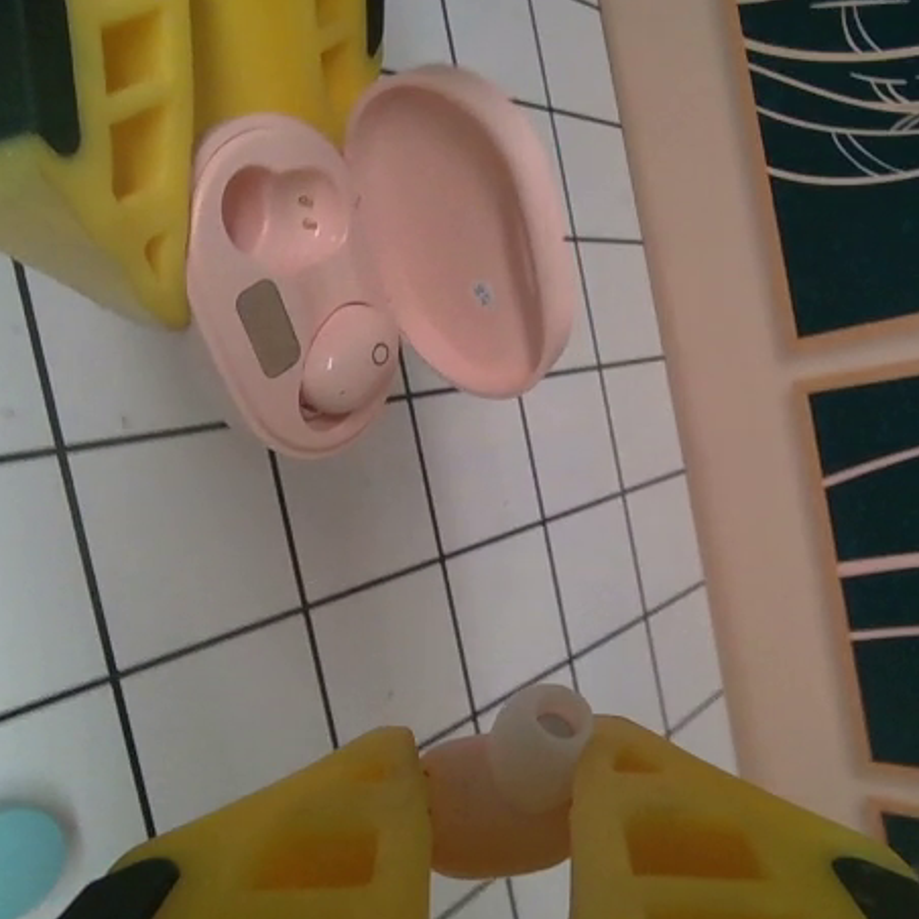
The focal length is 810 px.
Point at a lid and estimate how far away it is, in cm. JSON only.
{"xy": [460, 190], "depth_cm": 13.3}
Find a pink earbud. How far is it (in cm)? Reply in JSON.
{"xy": [354, 346], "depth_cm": 14.2}
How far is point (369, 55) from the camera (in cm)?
14.3
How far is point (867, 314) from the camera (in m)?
0.59
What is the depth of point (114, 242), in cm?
10.7
